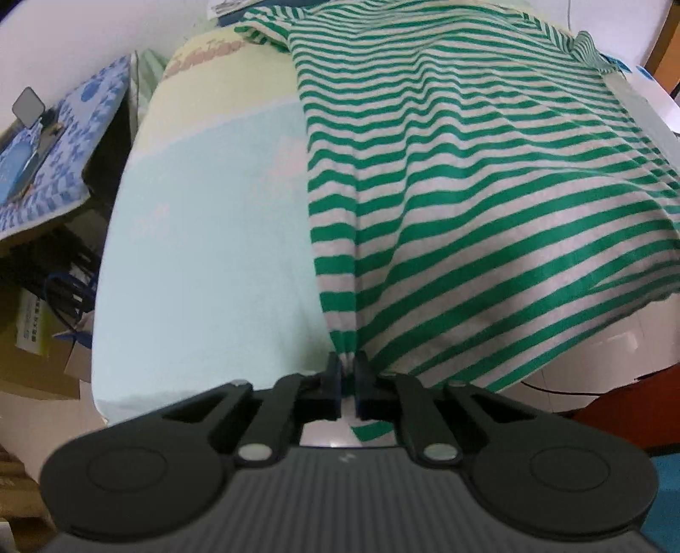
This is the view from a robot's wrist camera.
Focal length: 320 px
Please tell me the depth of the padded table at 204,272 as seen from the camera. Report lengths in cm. 20 centimeters
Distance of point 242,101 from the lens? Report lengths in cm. 28 centimeters
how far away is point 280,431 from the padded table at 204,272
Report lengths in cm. 17 centimeters
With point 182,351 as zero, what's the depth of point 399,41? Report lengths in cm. 12 centimeters
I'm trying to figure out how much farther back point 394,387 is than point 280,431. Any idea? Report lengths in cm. 3 centimeters
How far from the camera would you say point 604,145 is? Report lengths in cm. 22 centimeters
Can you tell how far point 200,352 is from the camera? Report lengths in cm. 18 centimeters
